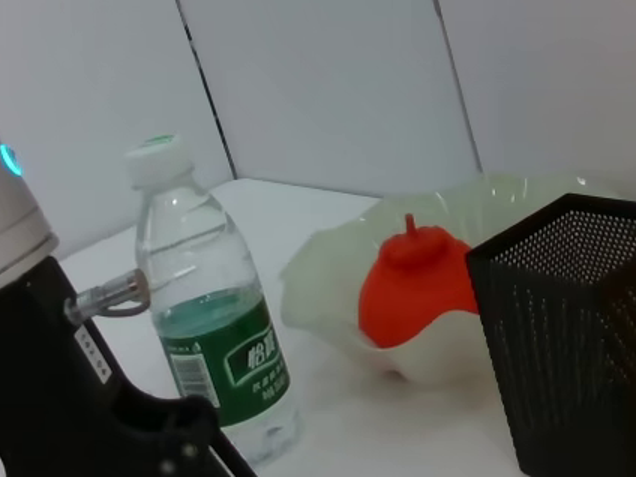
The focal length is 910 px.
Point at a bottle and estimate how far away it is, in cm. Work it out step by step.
Location: (209, 311)
Edges: (153, 318), (259, 285)
Apparent size = √((259 - 153)² + (318 - 285)²) = 111 px
Actual size ≈ 5.7 cm
Depth = focal length × actual size / apparent size = 910 × 5.7 / 111 = 46.7 cm
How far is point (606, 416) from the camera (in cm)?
35.9
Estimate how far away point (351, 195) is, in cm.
87.6
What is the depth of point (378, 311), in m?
0.521
